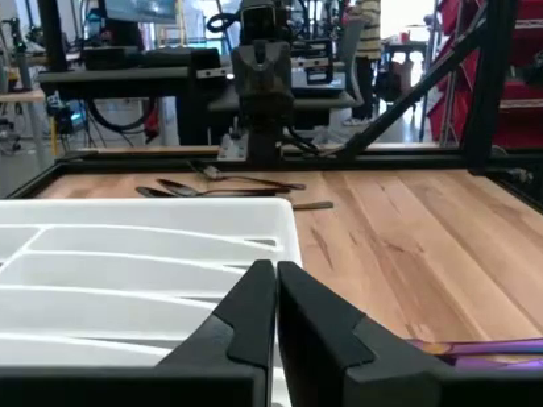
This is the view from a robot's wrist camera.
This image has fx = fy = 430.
### How far off is the tray located at 20,308 from the fingertips in each gripper direction in mm?
Move 187 mm left, 140 mm down and 199 mm forward.

